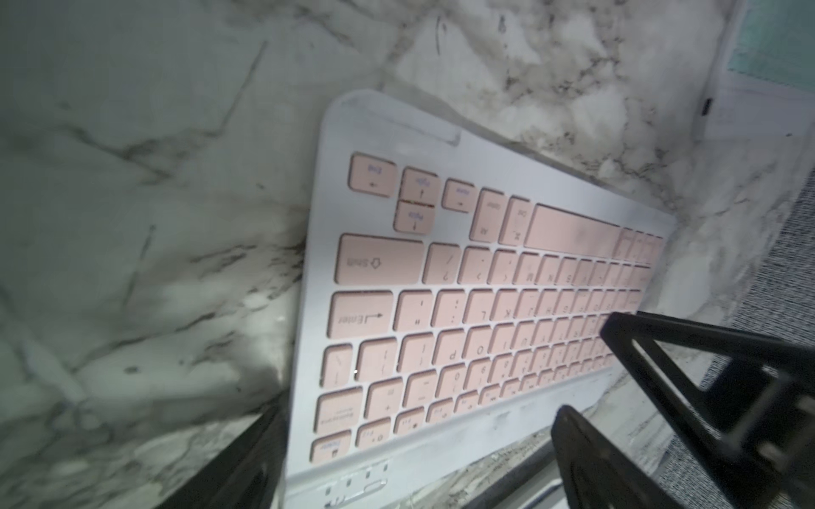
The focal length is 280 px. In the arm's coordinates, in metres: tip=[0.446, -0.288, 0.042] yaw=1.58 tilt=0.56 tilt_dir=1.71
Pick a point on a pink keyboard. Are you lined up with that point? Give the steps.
Pink keyboard: at (484, 308)
Spot straight below the gripper: (387, 376)
Offset right in the picture ~ 0.048 m
Offset up in the picture ~ 0.015 m
Picture right, in the arm's axes = (cos(yaw), sin(yaw)) = (cos(1.58), sin(1.58)) = (-0.009, 1.000)
Picture up, in the arm's axes = (-sin(yaw), cos(yaw)) = (-1.000, -0.009)
Move = offset right * picture right + offset up * picture up = 0.048 * (-0.009, 1.000) + 0.015 * (-1.000, -0.009) = (-0.015, 0.048) m
New position = tip + move = (0.446, -0.288) + (-0.015, 0.048) = (0.431, -0.240) m
Distance to move = sqrt((-0.015)**2 + 0.048**2) = 0.050 m
Lined up (within 0.02 m)? 0.050 >= 0.02, so no
